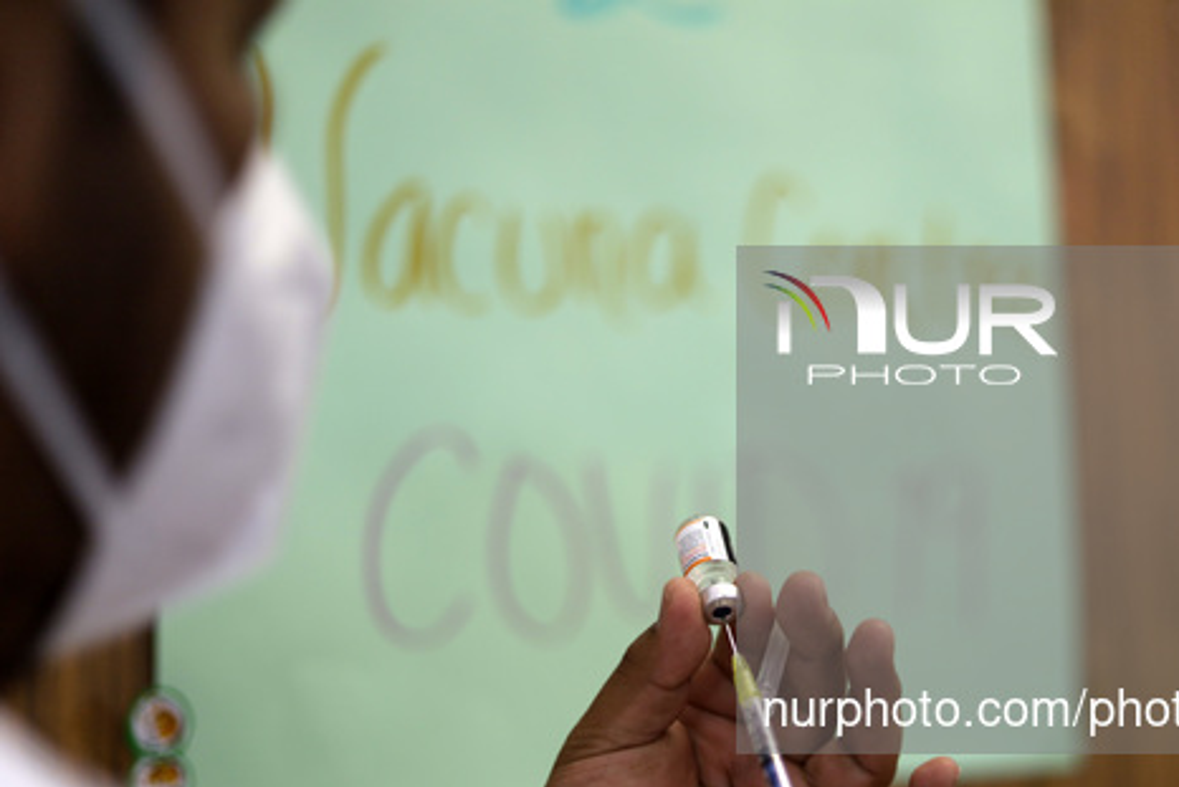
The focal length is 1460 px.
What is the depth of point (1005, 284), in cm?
55.8
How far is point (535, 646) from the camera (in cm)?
50.9
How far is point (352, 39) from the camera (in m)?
0.507
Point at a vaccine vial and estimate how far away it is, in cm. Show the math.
Location: (709, 565)
Edges: (694, 517), (727, 621)
Apparent size = √((727 - 694)² + (621 - 517)²) = 109 px
Physical size ≈ 3.2 cm
Distance = focal length × physical size / apparent size = 1460 × 3.2 / 109 = 42.9 cm
